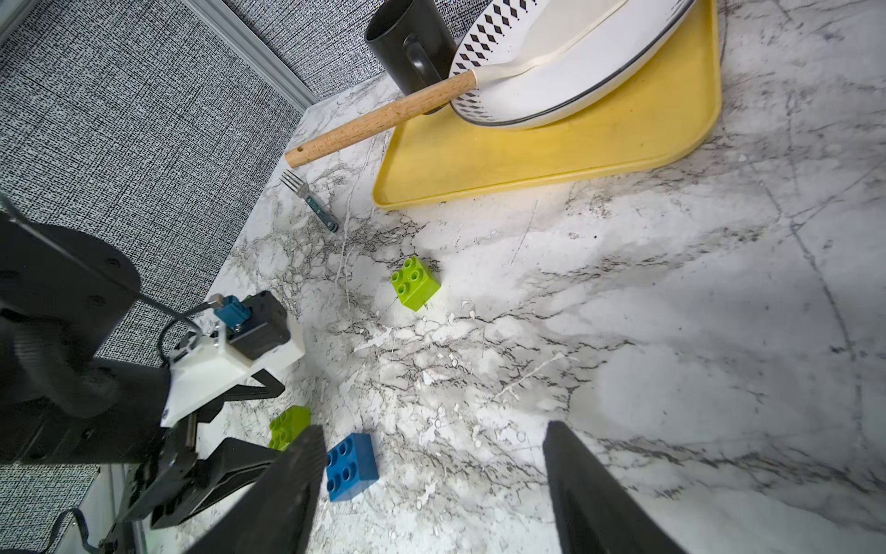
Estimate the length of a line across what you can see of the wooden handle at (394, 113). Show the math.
True size ~ 18.7 cm
Edge pixels: (286, 161), (475, 78)
Size in the image = sqrt((475 - 286)**2 + (161 - 78)**2) = 206 px
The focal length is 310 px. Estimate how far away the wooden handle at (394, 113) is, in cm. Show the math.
Depth = focal length * true size / size in the image = 310 * 18.7 / 206 = 28.1 cm
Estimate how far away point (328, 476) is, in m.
0.237
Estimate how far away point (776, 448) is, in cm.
12.9
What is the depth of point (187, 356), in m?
0.225
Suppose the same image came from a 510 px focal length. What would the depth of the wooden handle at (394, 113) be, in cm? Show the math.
Depth = focal length * true size / size in the image = 510 * 18.7 / 206 = 46.3 cm
